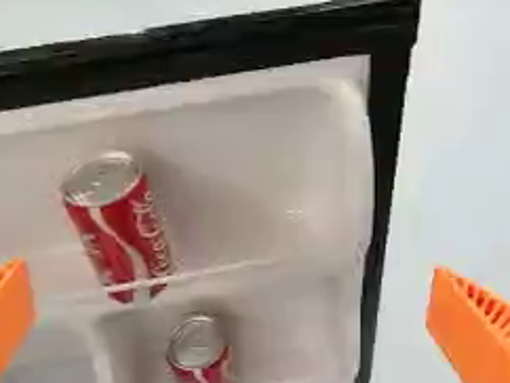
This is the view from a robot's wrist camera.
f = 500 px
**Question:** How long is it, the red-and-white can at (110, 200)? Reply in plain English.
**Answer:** It's 9.0 cm long.

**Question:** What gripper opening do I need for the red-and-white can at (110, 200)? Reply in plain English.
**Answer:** roughly 5.1 cm

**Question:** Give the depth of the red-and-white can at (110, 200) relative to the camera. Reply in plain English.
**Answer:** It's roughly 31.0 cm from the lens.

